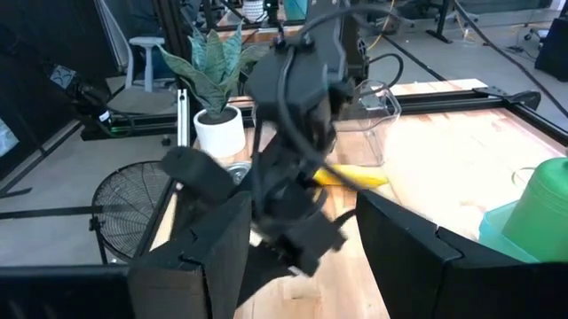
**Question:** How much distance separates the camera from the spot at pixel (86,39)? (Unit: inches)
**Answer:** Approximately 106.3 in.

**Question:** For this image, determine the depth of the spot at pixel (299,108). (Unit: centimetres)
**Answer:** Approximately 20.5 cm.

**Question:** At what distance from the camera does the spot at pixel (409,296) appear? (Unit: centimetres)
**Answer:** Approximately 7.3 cm.

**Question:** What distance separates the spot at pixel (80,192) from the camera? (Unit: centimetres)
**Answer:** Approximately 175.7 cm.

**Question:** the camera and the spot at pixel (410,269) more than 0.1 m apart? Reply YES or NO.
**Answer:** NO.

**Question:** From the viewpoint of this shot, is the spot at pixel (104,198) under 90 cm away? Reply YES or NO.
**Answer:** NO.

